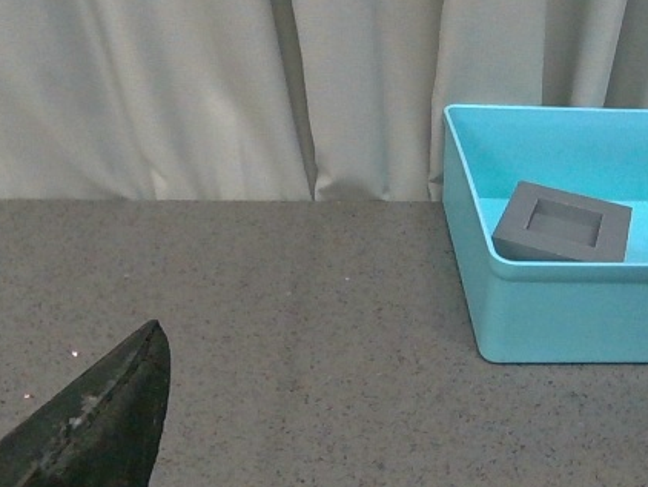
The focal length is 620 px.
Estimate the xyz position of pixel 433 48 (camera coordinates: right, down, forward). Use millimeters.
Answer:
(100, -177, 546)

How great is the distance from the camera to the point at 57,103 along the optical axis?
22.36 inches

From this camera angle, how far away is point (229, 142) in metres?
0.596

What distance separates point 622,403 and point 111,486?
0.415 m

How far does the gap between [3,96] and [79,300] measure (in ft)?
0.682

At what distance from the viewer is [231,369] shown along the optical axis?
44.6cm

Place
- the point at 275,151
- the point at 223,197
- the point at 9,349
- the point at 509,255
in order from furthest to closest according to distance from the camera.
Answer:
the point at 223,197 → the point at 275,151 → the point at 9,349 → the point at 509,255

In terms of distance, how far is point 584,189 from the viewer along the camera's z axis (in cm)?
61.7

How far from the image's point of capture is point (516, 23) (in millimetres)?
516

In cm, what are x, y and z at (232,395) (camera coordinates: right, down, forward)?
(-6.2, 10.4, 42.7)

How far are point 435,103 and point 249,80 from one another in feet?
0.564

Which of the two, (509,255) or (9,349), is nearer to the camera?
(509,255)

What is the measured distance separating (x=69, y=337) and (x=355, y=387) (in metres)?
0.220

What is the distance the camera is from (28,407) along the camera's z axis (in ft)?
1.379

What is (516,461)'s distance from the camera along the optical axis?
0.380m

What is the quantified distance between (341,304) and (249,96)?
20.9 centimetres

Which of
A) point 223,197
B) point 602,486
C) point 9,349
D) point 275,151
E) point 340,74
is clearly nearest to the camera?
point 602,486

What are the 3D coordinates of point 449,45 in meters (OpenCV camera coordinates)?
(0.109, -0.172, 0.523)

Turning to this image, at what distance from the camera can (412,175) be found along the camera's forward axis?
62.3cm

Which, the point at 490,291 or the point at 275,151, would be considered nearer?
the point at 490,291

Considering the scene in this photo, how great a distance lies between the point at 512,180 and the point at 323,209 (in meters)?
0.194

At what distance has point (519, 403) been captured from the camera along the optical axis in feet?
1.368
